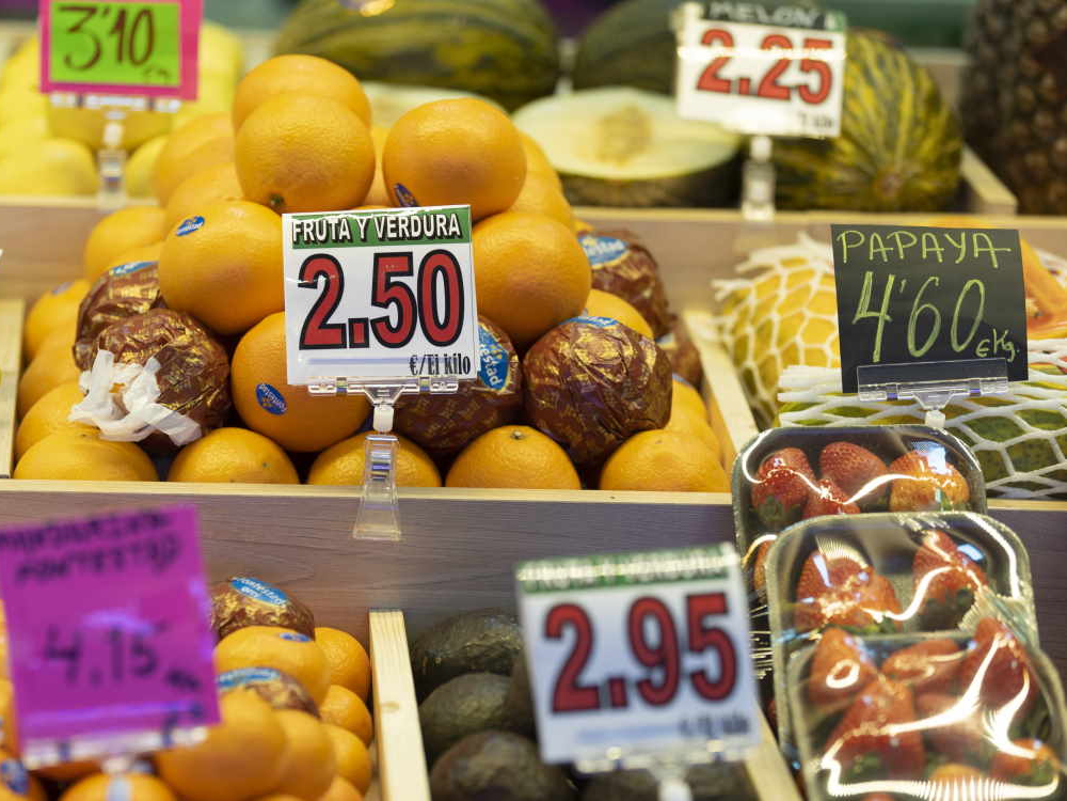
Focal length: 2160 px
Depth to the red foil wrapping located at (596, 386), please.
1.21 m.
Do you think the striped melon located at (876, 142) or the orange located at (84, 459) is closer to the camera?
The orange, by the look of it.
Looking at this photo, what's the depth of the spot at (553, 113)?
Roughly 1.70 m.
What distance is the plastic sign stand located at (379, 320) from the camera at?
I'd say 1.17 m.
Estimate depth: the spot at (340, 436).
Roughly 1.23 m from the viewpoint.
